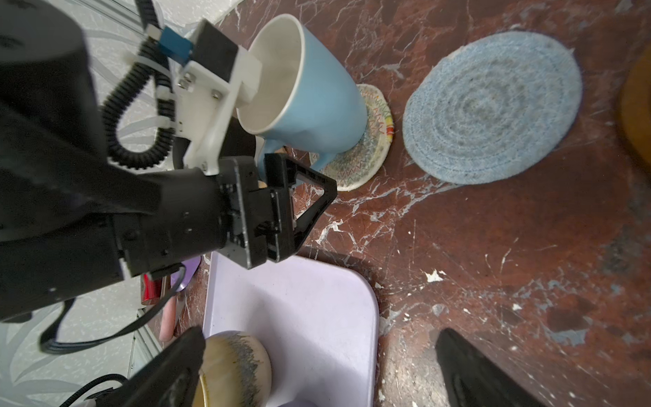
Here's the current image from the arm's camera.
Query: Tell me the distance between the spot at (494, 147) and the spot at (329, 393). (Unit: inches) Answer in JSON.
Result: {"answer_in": 10.0}
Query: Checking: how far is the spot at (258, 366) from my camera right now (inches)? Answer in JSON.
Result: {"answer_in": 10.4}
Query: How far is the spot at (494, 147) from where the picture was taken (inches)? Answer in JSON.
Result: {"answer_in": 6.8}
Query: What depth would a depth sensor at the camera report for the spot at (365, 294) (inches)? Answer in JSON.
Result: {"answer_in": 8.8}
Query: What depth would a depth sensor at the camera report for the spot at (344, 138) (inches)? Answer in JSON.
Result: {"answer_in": 8.7}
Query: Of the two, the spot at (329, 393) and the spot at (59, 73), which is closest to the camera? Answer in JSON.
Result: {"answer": "spot at (59, 73)"}
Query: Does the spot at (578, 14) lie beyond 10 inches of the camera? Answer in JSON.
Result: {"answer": false}
